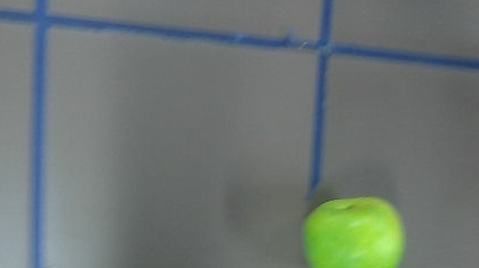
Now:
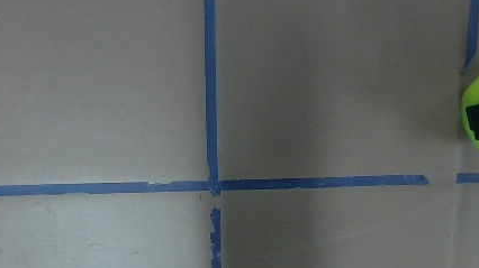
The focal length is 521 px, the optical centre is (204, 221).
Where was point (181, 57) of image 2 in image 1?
[11, 159]
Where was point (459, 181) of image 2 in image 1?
out of view
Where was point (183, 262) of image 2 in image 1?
out of view
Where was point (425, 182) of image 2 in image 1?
out of view
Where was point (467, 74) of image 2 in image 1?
[314, 197]
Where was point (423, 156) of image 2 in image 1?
out of view
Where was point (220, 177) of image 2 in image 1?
out of view
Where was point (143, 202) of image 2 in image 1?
out of view
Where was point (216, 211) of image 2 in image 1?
out of view
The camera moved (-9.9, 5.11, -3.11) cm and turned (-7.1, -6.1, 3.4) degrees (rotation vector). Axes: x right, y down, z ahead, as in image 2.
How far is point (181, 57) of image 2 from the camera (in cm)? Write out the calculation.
Same point in image 1: (11, 159)
Lens distortion: small
Corrected for the turn = (11, 159) rotated by (7.1, 6.1, -3.4) degrees = (63, 105)
Shift in x = 63 - 181 = -118 px
Pixels from centre = 63 - 204 = -141 px
Depth = (focal length * move right - pixels from centre * move ahead) / shift = (521 * (-9.9) - (-141) * (-3.11)) / (-118) = (-5157.9 - 438.51) / (-118) = -5596.41 / (-118) = 47.4 cm
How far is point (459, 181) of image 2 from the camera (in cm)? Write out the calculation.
Same point in image 1: out of view, so can't triangulate
Depth by eye ≈ 50.9 cm
